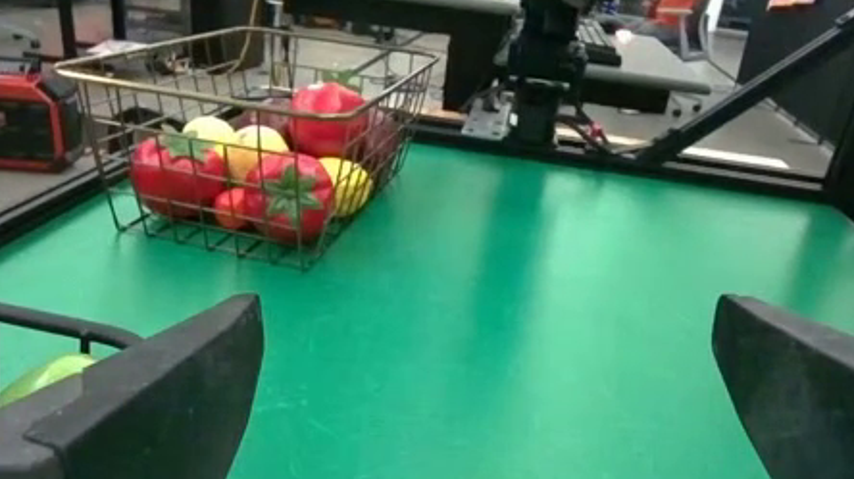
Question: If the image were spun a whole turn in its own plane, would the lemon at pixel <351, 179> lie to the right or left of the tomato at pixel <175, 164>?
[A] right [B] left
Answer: A

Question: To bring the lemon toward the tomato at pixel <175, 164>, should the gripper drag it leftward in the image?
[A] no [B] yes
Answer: B

